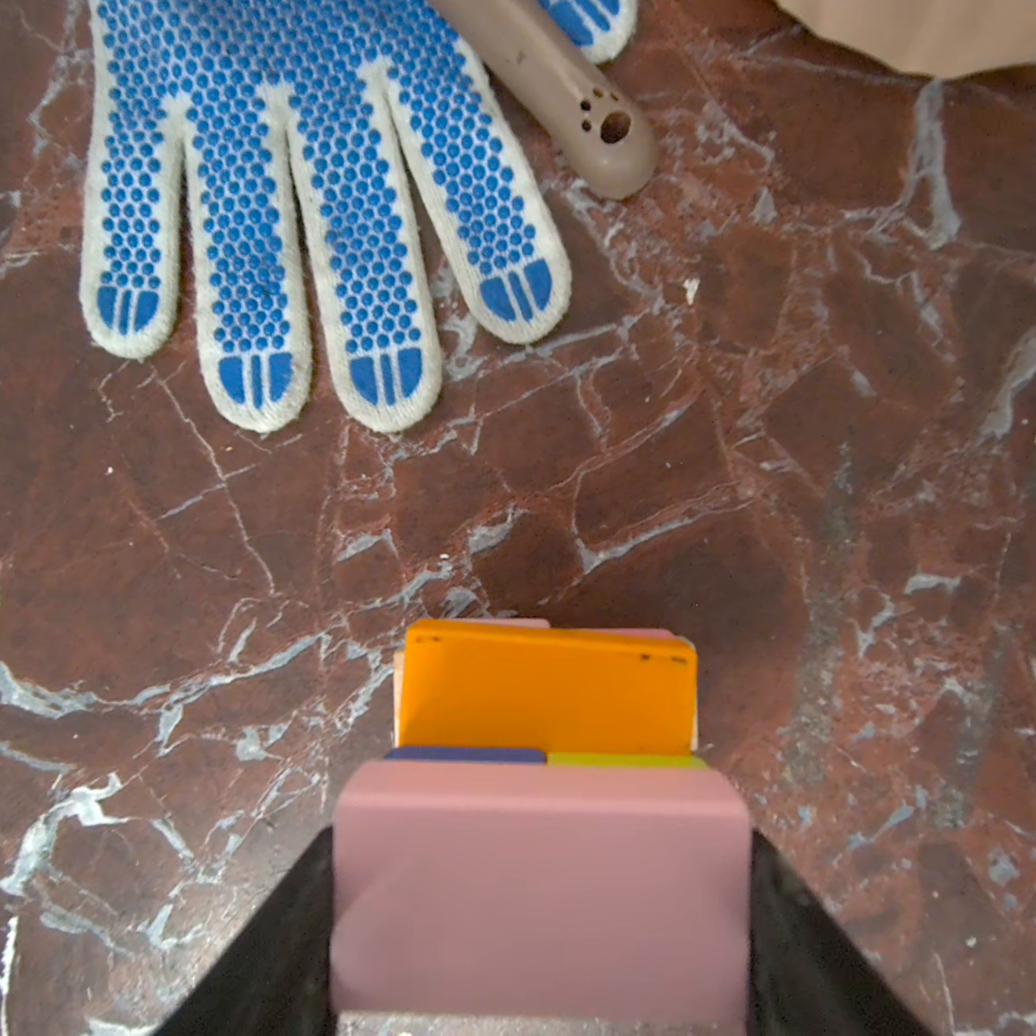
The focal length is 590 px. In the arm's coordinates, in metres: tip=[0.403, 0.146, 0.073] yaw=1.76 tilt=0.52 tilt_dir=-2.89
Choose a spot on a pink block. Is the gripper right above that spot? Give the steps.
Pink block: at (539, 890)
Where the gripper would land: (525, 857)
Offset right in the picture ≈ 0.002 m
Offset up in the picture ≈ 0.001 m
Picture right, in the arm's axes = (cos(yaw), sin(yaw)) = (cos(1.76), sin(1.76)) = (-0.188, 0.982)
Picture up, in the arm's axes = (-sin(yaw), cos(yaw)) = (-0.982, -0.188)
Move = offset right × picture right + offset up × picture up = 0.002 × (-0.188, 0.982) + 0.001 × (-0.982, -0.188) = (-0.001, 0.002) m
New position = tip + move = (0.403, 0.146) + (-0.001, 0.002) = (0.402, 0.148) m
Distance to move = √((-0.001)² + 0.002²) = 0.002 m
Lined up (within 0.02 m)? 0.002 < 0.02, so yes
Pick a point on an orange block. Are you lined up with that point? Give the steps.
Orange block: at (498, 685)
Where the gripper would land: (525, 857)
Offset right in the picture ≈ -0.006 m
Offset up in the picture ≈ 0.022 m
Picture right, in the arm's axes = (cos(yaw), sin(yaw)) = (cos(1.76), sin(1.76)) = (-0.188, 0.982)
Picture up, in the arm's axes = (-sin(yaw), cos(yaw)) = (-0.982, -0.188)
Move = offset right × picture right + offset up × picture up = -0.006 × (-0.188, 0.982) + 0.022 × (-0.982, -0.188) = (-0.020, -0.010) m
New position = tip + move = (0.403, 0.146) + (-0.020, -0.010) = (0.383, 0.136) m
Distance to move = √((-0.020)² + (-0.010)²) = 0.022 m
Lined up (within 0.02 m)? 0.022 ≥ 0.02, so no
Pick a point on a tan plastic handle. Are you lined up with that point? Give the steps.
Tan plastic handle: at (596, 123)
Where the gripper would land: (525, 857)
Offset right in the picture ≈ 0.016 m
Offset up in the picture ≈ 0.149 m
Picture right, in the arm's axes = (cos(yaw), sin(yaw)) = (cos(1.76), sin(1.76)) = (-0.188, 0.982)
Picture up, in the arm's axes = (-sin(yaw), cos(yaw)) = (-0.982, -0.188)
Move = offset right × picture right + offset up × picture up = 0.016 × (-0.188, 0.982) + 0.149 × (-0.982, -0.188) = (-0.149, -0.012) m
New position = tip + move = (0.403, 0.146) + (-0.149, -0.012) = (0.254, 0.134) m
Distance to move = √((-0.149)² + (-0.012)²) = 0.149 m
Lined up (within 0.02 m)? 0.149 ≥ 0.02, so no
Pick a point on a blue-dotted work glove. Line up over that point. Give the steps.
Blue-dotted work glove: at (291, 95)
Where the gripper would land: (525, 857)
Offset right in the picture ≈ -0.065 m
Offset up in the picture ≈ 0.161 m
Picture right, in the arm's axes = (cos(yaw), sin(yaw)) = (cos(1.76), sin(1.76)) = (-0.188, 0.982)
Picture up, in the arm's axes = (-sin(yaw), cos(yaw)) = (-0.982, -0.188)
Move = offset right × picture right + offset up × picture up = -0.065 × (-0.188, 0.982) + 0.161 × (-0.982, -0.188) = (-0.146, -0.094) m
New position = tip + move = (0.403, 0.146) + (-0.146, -0.094) = (0.257, 0.052) m
Distance to move = √((-0.146)² + (-0.094)²) = 0.174 m
Lined up to begin with (within 0.02 m)? 0.174 ≥ 0.02, so no
